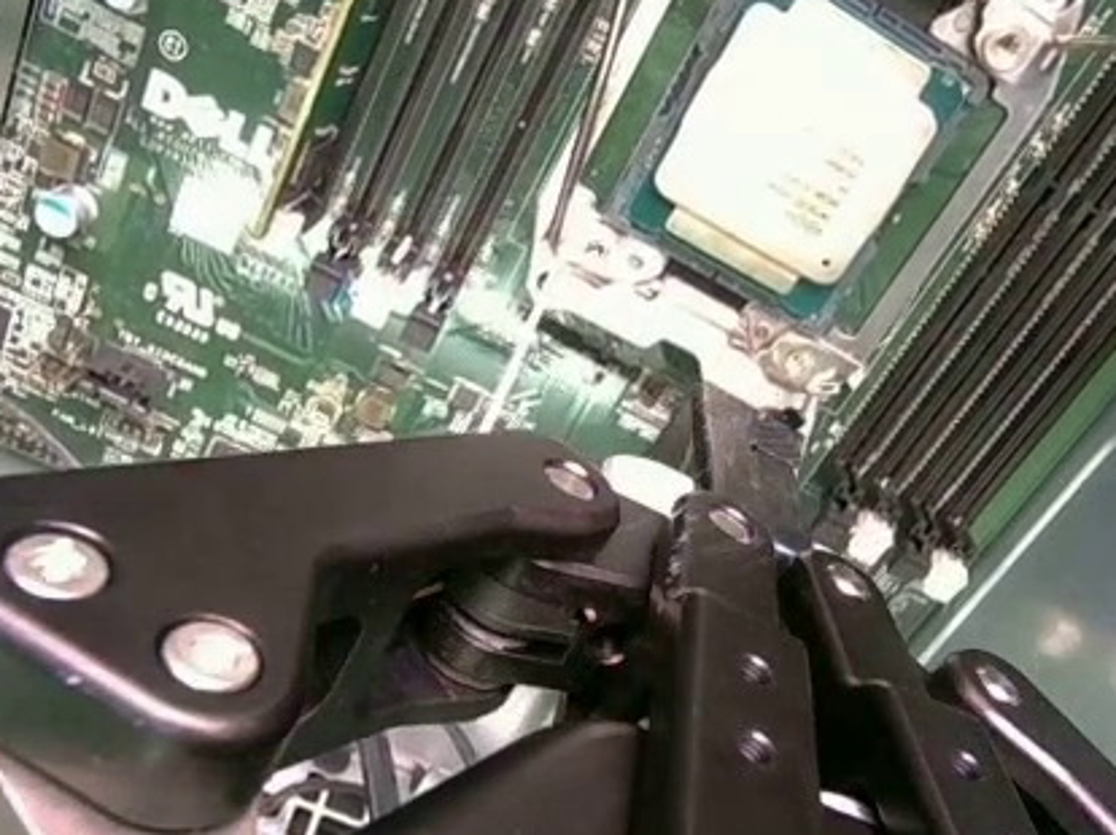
How wide does the hand have to open to take the cpu, in inches? -> 1.7 inches
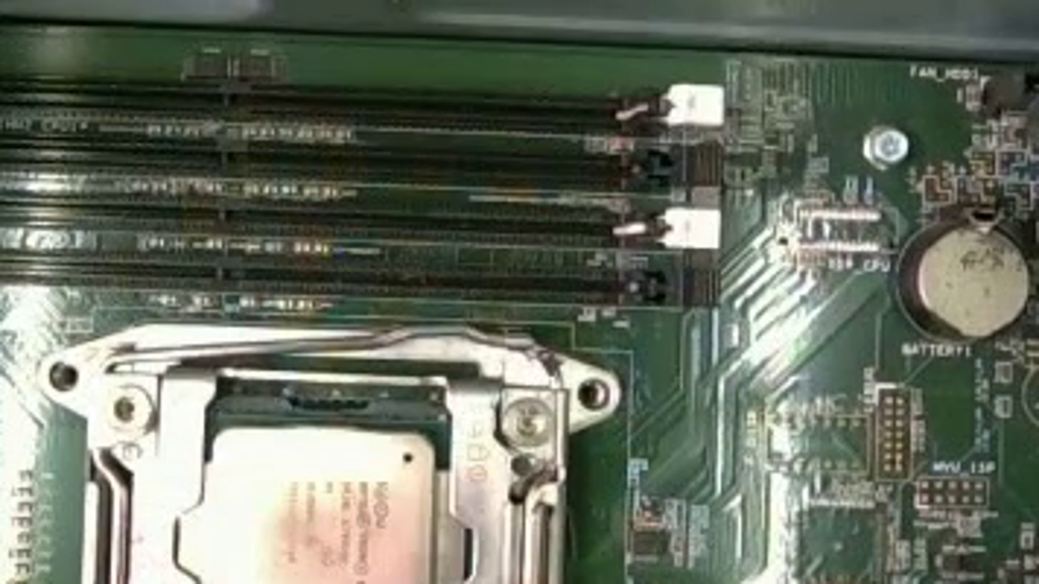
How wide does the hand have to open to take the coin battery, in inches? -> 0.9 inches
